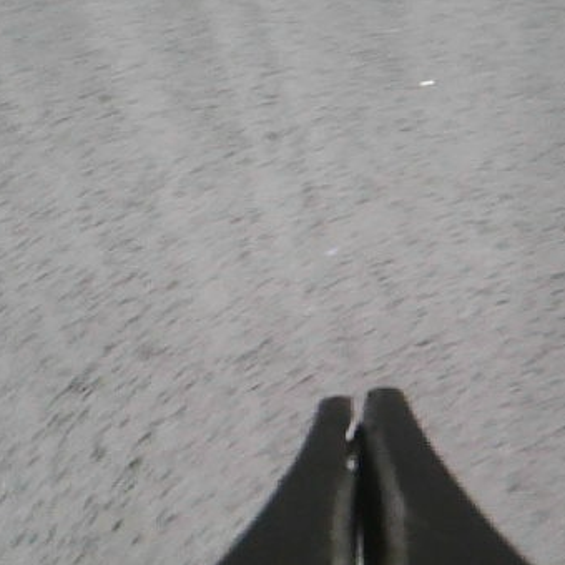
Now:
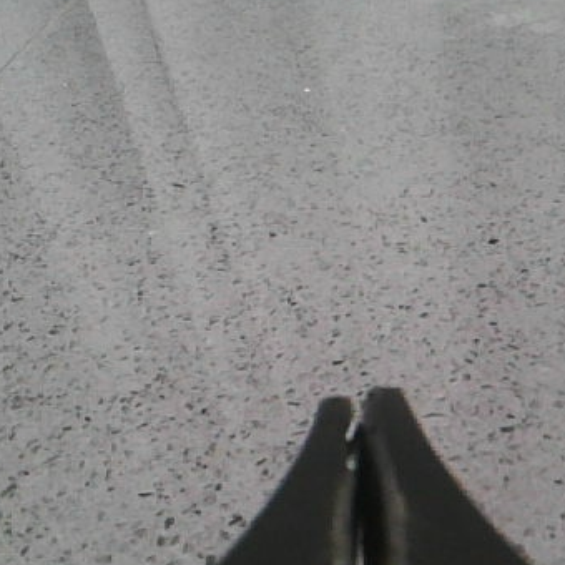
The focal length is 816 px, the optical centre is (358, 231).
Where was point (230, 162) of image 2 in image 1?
[321, 112]
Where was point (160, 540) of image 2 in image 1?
hidden
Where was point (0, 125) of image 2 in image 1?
[102, 50]
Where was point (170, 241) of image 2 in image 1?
[268, 199]
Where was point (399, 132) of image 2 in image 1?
[485, 90]
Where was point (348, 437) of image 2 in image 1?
on the gripper
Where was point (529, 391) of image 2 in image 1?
out of view
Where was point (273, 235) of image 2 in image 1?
[363, 201]
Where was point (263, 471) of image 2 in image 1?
hidden
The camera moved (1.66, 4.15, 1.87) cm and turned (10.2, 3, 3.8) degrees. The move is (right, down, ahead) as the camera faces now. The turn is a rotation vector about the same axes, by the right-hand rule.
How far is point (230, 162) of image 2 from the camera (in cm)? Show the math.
In image 1: (321, 112)
Lens distortion: small
Without the rotation = (321, 112) rotated by (-10.2, -3, -3.8) degrees = (276, 262)
Shift in y = 262 - 162 = 100 px
Pixels from centre = 262 - 231 = 31 px
Depth = (focal length * move down - pixels from centre * move ahead) / shift = (816 * 4.15 - 31 * 1.87) / 100 = (3386.4 - 57.97) / 100 = 3328.43 / 100 = 33.3 cm
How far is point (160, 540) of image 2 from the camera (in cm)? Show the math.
In image 1: hidden, so can't triangulate
Depth ~ 17.9 cm
